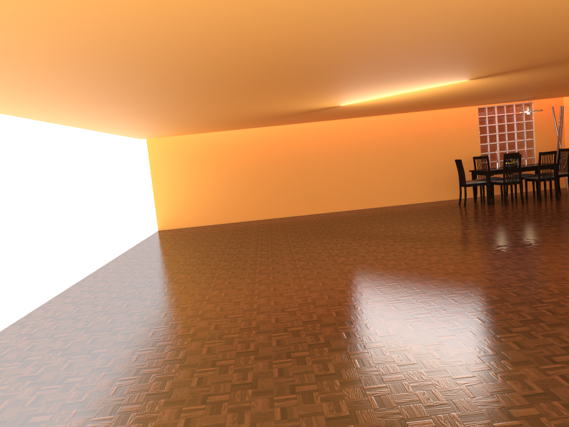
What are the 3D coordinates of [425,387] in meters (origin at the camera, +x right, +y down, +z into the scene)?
(0.64, 0.79, 2.24)

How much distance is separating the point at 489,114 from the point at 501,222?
3768mm

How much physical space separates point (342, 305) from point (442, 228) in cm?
329

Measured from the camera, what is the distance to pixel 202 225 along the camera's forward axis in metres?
9.45

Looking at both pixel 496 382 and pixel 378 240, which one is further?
pixel 378 240

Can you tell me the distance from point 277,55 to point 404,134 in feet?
22.6

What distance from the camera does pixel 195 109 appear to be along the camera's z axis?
5.25 metres

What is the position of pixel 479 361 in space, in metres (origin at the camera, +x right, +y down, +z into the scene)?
(0.97, 0.73, 2.45)

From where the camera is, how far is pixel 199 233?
27.4ft

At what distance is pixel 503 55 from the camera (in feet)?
12.4

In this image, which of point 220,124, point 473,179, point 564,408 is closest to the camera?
point 564,408

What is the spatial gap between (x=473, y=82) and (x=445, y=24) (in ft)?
9.67

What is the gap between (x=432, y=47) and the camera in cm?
320

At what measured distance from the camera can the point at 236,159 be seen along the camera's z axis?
9.34 m

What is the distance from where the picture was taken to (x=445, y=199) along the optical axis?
9570 mm

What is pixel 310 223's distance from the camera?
27.1ft

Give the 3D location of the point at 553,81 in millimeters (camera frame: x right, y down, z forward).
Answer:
(3325, -1630, 6087)

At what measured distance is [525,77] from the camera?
5.38m

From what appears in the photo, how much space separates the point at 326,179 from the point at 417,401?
7468 mm

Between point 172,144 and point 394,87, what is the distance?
17.3 ft

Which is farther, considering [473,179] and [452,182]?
[452,182]

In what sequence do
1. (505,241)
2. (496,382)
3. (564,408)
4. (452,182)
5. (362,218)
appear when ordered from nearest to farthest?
(564,408) < (496,382) < (505,241) < (362,218) < (452,182)

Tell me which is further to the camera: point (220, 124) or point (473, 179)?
point (473, 179)
